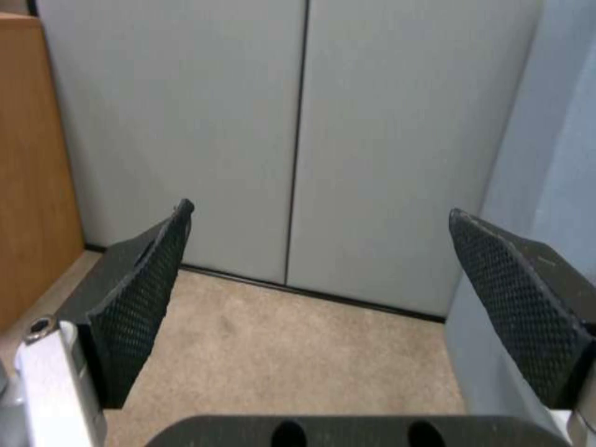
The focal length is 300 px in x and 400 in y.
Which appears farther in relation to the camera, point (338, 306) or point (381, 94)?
point (338, 306)

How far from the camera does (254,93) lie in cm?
63.9

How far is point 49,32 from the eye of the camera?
25.25 inches

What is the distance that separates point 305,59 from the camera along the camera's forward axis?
0.60m

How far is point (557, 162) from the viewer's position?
0.43m

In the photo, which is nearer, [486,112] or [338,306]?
[486,112]

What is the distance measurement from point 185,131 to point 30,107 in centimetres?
31.0

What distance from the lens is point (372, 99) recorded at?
614mm

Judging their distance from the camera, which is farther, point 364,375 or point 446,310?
point 446,310

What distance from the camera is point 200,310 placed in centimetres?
71.2

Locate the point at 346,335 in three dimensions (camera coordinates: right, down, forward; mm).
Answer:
(109, 199, 717)

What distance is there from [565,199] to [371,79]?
351 mm

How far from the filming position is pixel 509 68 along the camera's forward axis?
56.4 cm

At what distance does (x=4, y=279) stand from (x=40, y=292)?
0.09 metres

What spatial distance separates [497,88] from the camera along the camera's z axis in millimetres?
579

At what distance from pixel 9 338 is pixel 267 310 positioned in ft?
1.72

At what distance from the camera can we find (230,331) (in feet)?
2.24

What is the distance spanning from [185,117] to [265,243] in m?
0.29

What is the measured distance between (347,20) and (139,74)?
448mm

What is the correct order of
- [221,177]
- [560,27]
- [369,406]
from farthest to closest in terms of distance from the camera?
[221,177]
[369,406]
[560,27]

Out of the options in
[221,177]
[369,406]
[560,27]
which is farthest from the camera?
[221,177]

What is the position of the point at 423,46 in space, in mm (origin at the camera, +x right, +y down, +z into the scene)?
(233, -253, 569)

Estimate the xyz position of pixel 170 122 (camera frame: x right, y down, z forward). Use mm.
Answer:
(-294, -172, 681)
